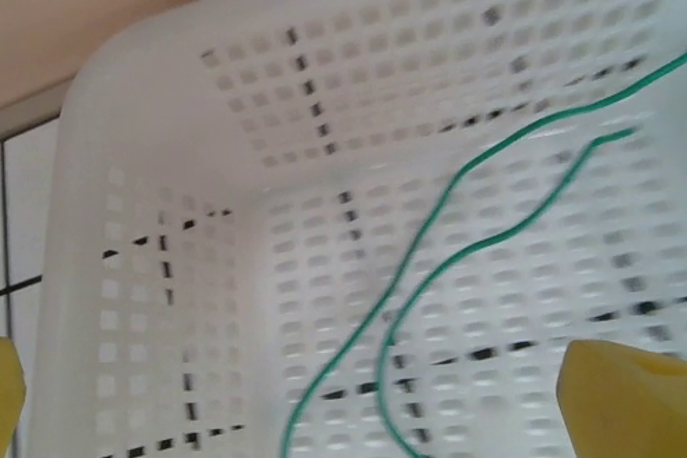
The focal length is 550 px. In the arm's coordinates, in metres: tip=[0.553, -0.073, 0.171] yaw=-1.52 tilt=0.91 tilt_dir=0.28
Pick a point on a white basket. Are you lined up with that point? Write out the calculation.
White basket: pixel (264, 139)
Where the gripper would land, going straight down: (391, 388)
Gap right in the picture: about -0.046 m
Gap up in the picture: about 0.106 m
Picture right, in the arm's axes = (cos(yaw), sin(yaw)) = (cos(-1.52), sin(-1.52)) = (0.051, -0.999)
Picture up, in the arm's axes = (-sin(yaw), cos(yaw)) = (0.999, 0.051)
Move = gap right * picture right + gap up * picture up = -0.046 * (0.051, -0.999) + 0.106 * (0.999, 0.051) = (0.104, 0.051) m
Goal = tip + move = (0.553, -0.073) + (0.104, 0.051) = (0.657, -0.022) m
Distance to move = sqrt(0.104^2 + 0.051^2) = 0.116 m
Lined up (within 0.02 m)? 0.116 >= 0.02, so no
